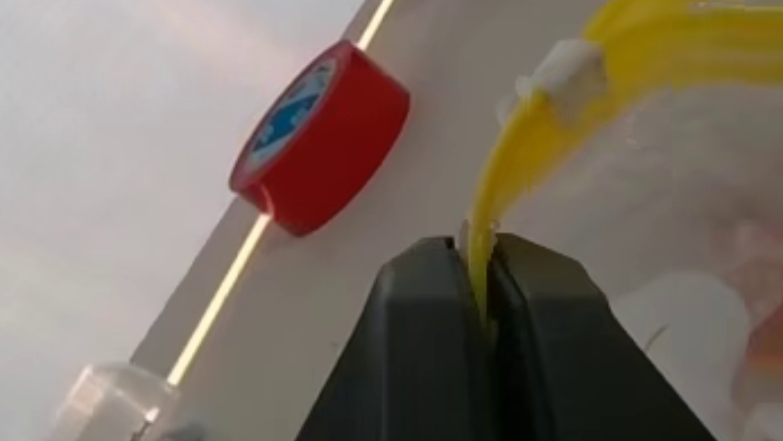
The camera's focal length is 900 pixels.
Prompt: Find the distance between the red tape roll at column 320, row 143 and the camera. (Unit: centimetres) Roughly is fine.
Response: 48 cm from the camera.

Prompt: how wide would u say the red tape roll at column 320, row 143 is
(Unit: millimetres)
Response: Just about 102 mm.

